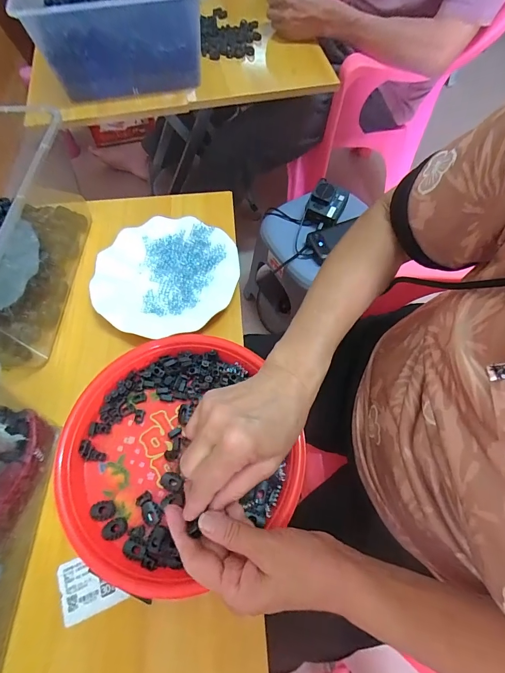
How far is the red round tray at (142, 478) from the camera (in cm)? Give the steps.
Endpoints: (179, 334), (179, 599)
Physical size ≈ 27.4 cm
Size in pixels = 599 - 334 = 265 px
Focal length ≈ 340 px
Depth = focal length · physical size / size in pixels = 340 · 27.4 / 265 = 35.2 cm
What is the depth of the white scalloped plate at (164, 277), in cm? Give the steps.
Endpoints: (90, 280), (239, 280)
Physical size ≈ 19.4 cm
Size in pixels = 239 - 90 = 149 px
Depth = focal length · physical size / size in pixels = 340 · 19.4 / 149 = 44.3 cm
